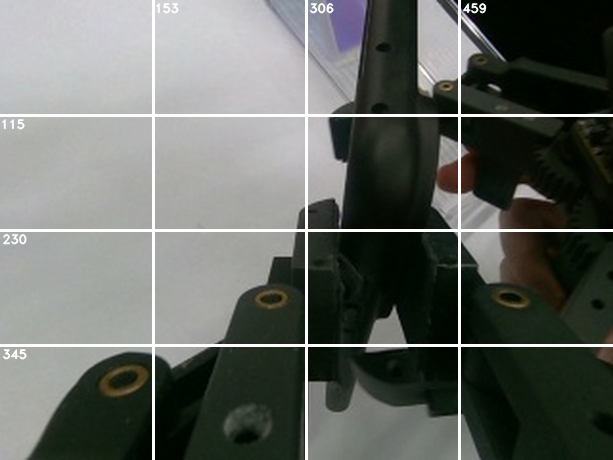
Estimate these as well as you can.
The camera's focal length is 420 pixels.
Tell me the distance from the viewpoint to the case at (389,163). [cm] 8.2
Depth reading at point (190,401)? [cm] 6.8
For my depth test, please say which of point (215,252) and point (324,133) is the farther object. point (324,133)
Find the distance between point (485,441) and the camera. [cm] 6.7
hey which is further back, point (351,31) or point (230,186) point (351,31)
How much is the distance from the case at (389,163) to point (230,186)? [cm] 19.8
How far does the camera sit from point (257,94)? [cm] 30.7
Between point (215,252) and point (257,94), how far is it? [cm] 13.0
